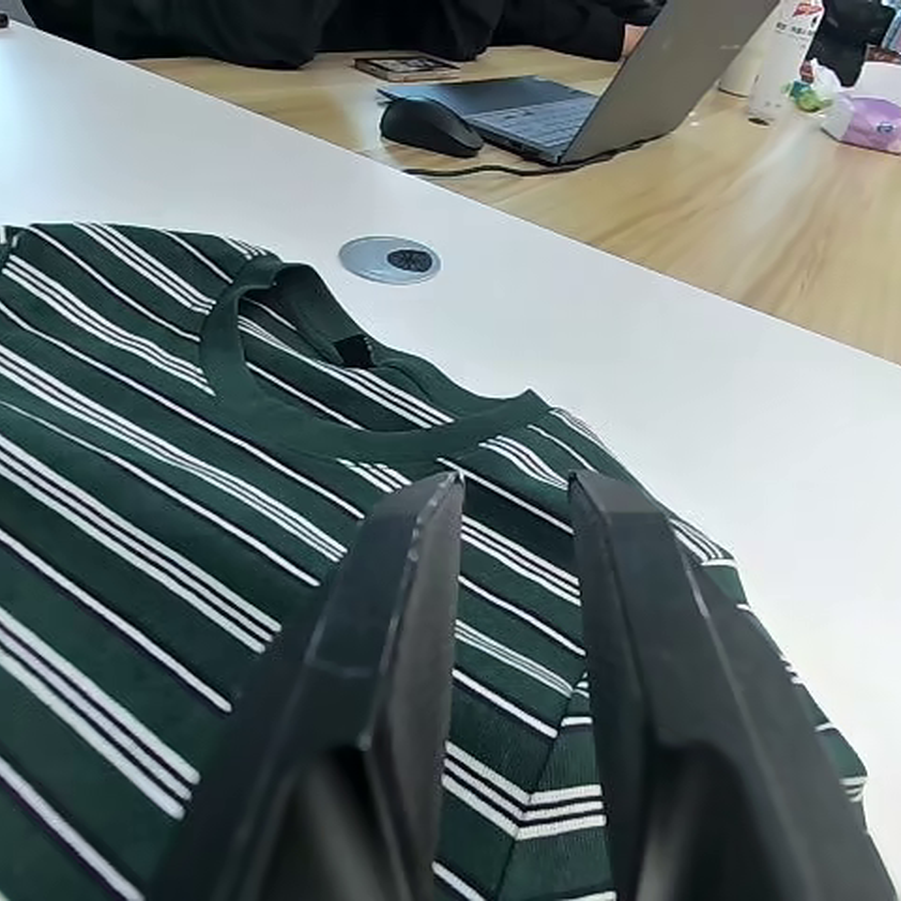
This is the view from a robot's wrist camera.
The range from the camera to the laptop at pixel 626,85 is 53.3cm.
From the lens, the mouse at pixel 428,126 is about 52.8cm away.
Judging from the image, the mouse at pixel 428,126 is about 9.2cm long.
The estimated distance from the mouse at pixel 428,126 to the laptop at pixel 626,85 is 18.8cm.
